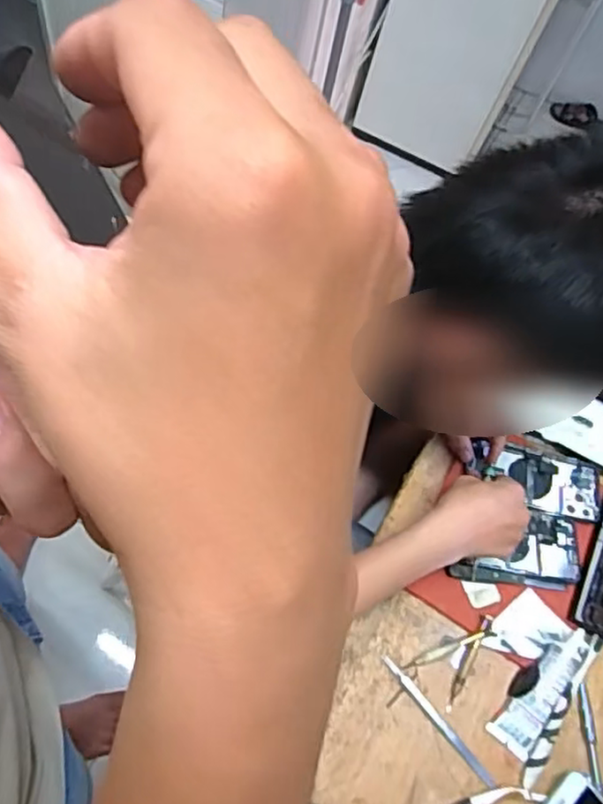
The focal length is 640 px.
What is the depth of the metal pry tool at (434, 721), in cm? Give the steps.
Edge pixels: (383, 657), (493, 788)
True size parallel to the image plane: about 17.5 cm
Size in the image = sqrt((493 - 383)^2 + (788 - 657)^2) = 171 px
Depth = focal length * true size / size in the image = 640 * 17.5 / 171 = 65.5 cm
